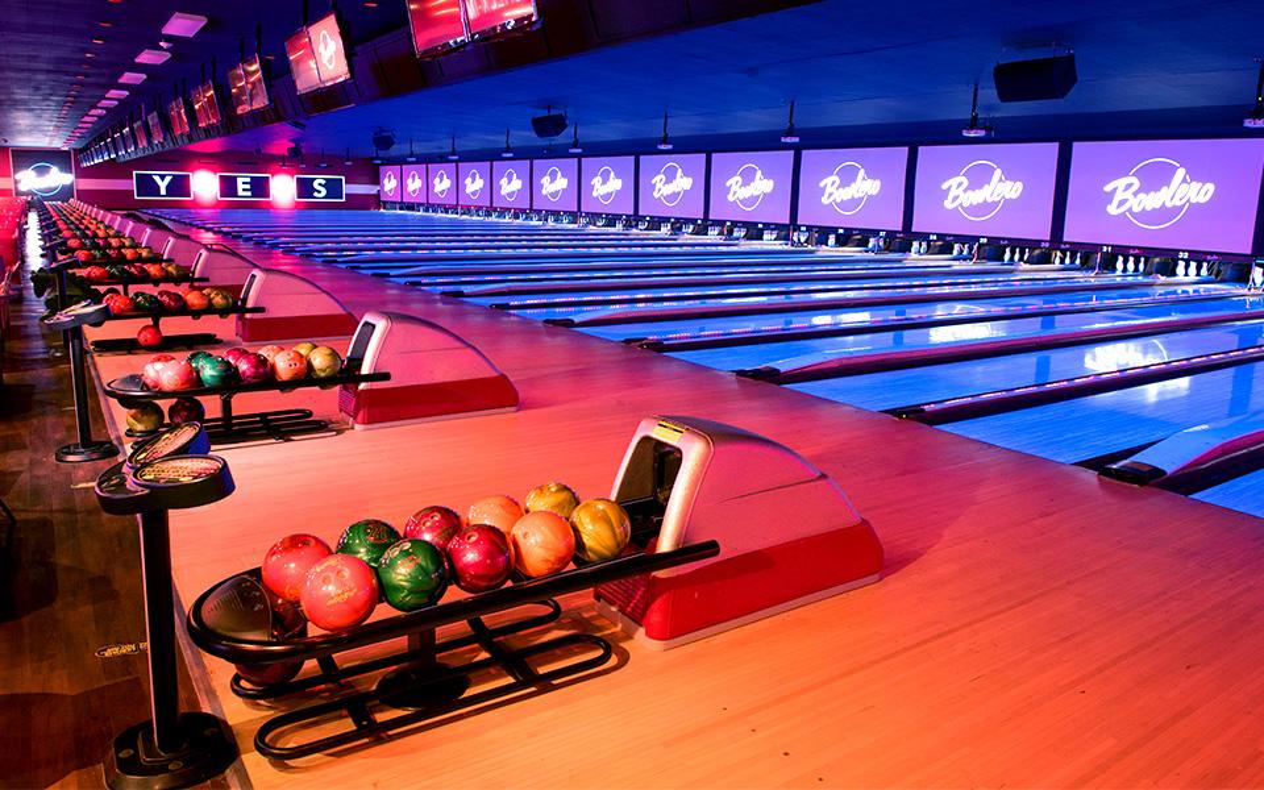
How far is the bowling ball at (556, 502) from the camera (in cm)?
178.3
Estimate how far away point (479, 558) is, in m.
1.545
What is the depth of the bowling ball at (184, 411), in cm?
287.5
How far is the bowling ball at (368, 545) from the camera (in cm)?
158.9
